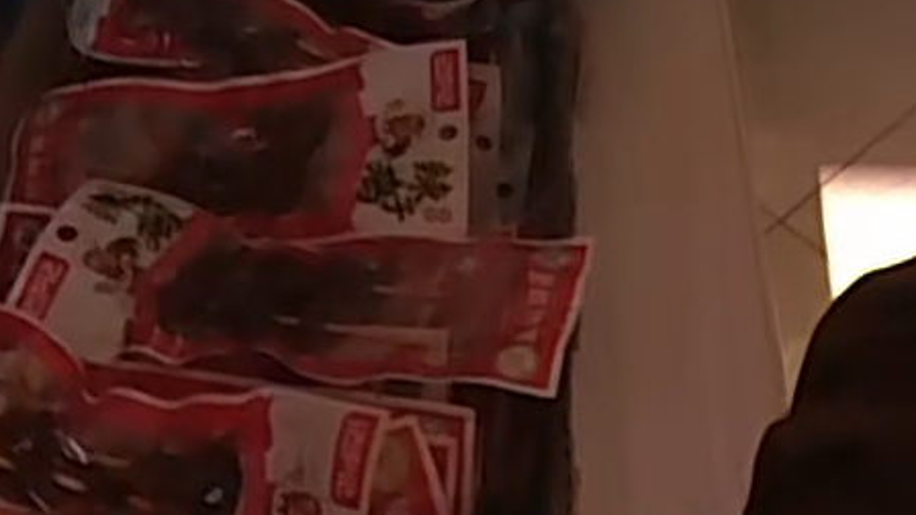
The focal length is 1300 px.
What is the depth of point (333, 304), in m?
0.439
